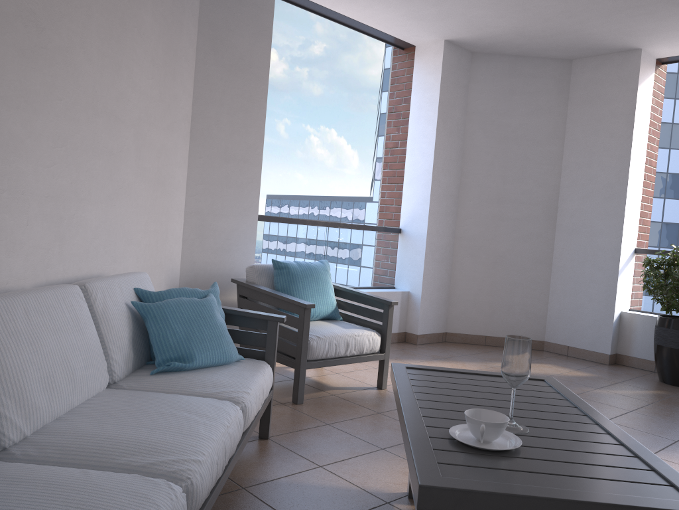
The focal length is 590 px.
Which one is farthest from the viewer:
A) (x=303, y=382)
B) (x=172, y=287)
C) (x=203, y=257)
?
(x=203, y=257)

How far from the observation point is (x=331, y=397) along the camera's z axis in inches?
143

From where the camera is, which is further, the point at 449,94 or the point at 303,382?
the point at 449,94

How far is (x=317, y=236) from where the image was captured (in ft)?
16.8

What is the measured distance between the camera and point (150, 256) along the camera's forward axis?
3.33 metres

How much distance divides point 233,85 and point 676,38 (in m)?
3.78

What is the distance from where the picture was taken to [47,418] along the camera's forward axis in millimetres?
1686

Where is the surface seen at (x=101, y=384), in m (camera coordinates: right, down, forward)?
(-0.83, 0.45, 2.05)

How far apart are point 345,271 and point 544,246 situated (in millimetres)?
2072

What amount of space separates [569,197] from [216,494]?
16.3ft

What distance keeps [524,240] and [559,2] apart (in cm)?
227

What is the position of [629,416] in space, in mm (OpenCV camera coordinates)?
(1871, 1037, 3793)

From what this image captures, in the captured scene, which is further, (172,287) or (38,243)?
(172,287)

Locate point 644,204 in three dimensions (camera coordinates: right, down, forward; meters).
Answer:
(2.94, -0.49, 5.68)

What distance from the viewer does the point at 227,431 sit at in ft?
6.10

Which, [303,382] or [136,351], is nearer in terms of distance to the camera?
[136,351]

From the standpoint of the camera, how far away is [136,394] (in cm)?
201

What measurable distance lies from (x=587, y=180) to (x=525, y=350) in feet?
14.5

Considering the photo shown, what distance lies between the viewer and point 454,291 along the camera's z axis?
594cm

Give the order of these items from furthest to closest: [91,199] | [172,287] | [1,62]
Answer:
[172,287] > [91,199] > [1,62]

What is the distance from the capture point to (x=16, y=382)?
1584mm

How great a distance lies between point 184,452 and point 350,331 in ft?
7.22

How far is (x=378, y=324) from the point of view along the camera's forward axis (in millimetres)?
4007
